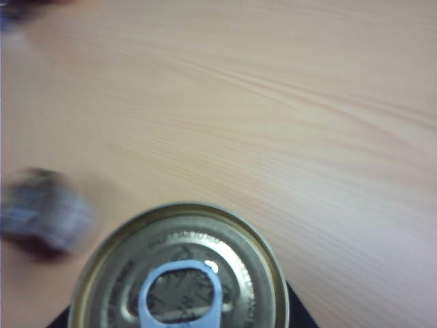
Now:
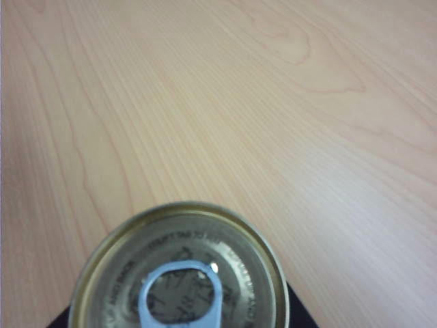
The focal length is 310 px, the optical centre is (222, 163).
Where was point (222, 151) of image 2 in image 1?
[80, 149]
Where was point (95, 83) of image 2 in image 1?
out of view
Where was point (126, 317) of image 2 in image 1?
moved
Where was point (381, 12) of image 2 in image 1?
[187, 35]
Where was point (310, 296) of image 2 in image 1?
[132, 198]
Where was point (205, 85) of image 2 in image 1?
[70, 119]
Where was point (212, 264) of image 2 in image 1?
moved
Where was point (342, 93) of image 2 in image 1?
[159, 89]
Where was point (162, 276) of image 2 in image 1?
moved
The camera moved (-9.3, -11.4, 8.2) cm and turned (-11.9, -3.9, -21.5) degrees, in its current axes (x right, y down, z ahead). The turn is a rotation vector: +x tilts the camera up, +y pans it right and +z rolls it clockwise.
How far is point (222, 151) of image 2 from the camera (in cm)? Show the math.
Same point in image 1: (80, 149)
Lens distortion: small
Corrected for the turn = (80, 149) rotated by (11.9, 3.9, 21.5) degrees = (126, 37)
Parallax in y = 37 - 151 = -114 px
Pixels from centre = 37 - 163 = -126 px
Depth = (focal length * move down - pixels from centre * move ahead) / parallax = (310 * (-11.4) - (-126) * 8.2) / (-114) = (-3534 - (-1033.2)) / (-114) = -2500.8 / (-114) = 21.9 cm
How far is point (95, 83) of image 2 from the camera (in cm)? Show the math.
Same point in image 1: out of view, so can't triangulate
Depth: about 28.2 cm
